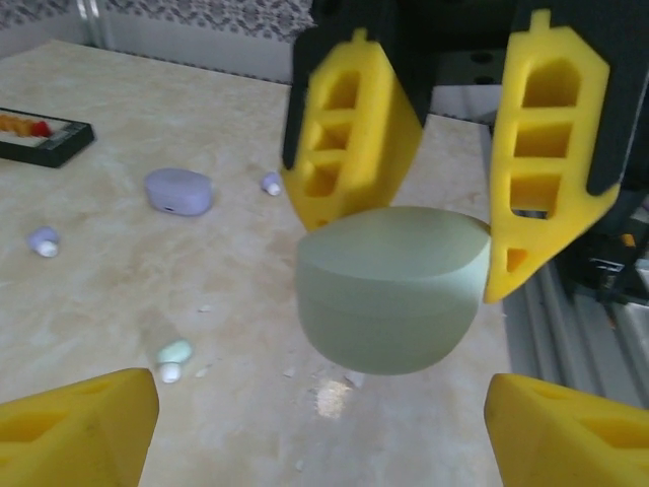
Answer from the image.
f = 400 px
Comparing the lavender case @ <177, 192> with the spot at pixel <81, 123>, the nearer to the camera is the lavender case @ <177, 192>.
From the lens, the spot at pixel <258, 143> is about 47.1 cm away.
Looking through the camera, the spot at pixel <21, 373> is about 23.5 cm away.
Seen from the camera, of the spot at pixel <162, 263> and the spot at pixel <590, 61> the further one is the spot at pixel <162, 263>.
The spot at pixel <524, 61> and the spot at pixel <29, 389> differ in depth, and the closer of them is the spot at pixel <524, 61>.
In the real scene, the spot at pixel <29, 389> and the lavender case @ <177, 192> are separated by 17.9 cm, point to point.
